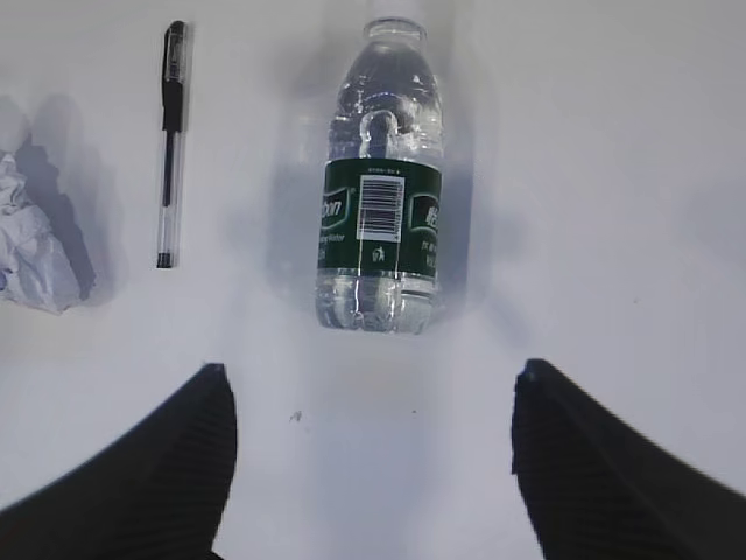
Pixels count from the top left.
To bring the pen at 175,46 into the middle of the view after focusing on the bottle at 377,280, should I tell the operator to pan right or left?
=> left
If the pen at 175,46 were slid straight toward the bottle at 377,280, would it move right or left across the image?
=> right
